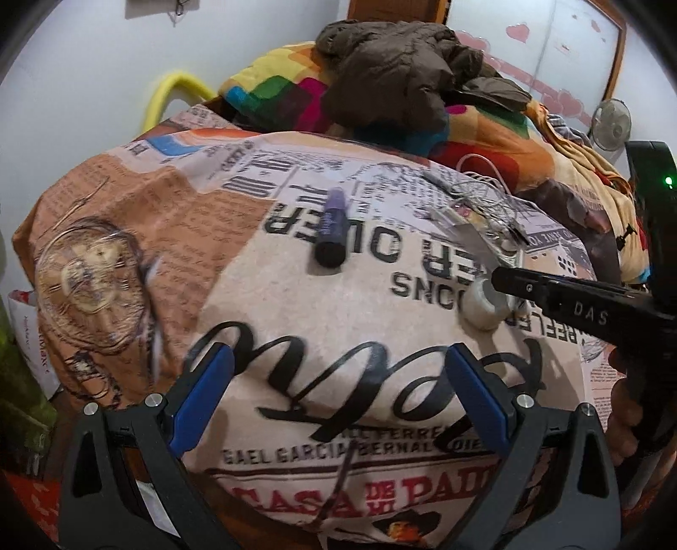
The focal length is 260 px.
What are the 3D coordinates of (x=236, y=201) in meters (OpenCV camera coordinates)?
(-0.101, -0.070, 0.235)

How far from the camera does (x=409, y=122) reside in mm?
325

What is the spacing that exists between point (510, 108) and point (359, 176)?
0.403 meters

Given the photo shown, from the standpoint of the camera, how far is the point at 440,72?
26.8 centimetres

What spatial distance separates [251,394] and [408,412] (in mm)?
99

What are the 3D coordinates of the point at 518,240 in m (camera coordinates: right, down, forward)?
(0.182, -0.032, 0.217)

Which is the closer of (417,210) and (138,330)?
(138,330)

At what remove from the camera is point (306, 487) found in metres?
0.138

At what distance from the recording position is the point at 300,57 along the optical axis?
1.633 ft

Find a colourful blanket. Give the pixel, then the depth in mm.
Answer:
(275, 93), 482 mm

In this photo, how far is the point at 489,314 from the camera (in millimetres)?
164

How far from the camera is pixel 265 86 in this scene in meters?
0.486

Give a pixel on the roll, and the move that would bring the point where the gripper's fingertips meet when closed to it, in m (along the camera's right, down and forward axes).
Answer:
(484, 305), offset (0.105, -0.011, 0.036)

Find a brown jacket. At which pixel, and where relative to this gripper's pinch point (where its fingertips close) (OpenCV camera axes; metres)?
[402,72], offset (0.086, -0.309, 0.141)

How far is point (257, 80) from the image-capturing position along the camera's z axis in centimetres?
49.1

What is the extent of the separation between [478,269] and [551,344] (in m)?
0.101

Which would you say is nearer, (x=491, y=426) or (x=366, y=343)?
(x=491, y=426)

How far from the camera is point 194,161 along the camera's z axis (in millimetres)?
248

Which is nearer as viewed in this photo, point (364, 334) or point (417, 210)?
point (364, 334)

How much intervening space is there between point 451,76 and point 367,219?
287 mm
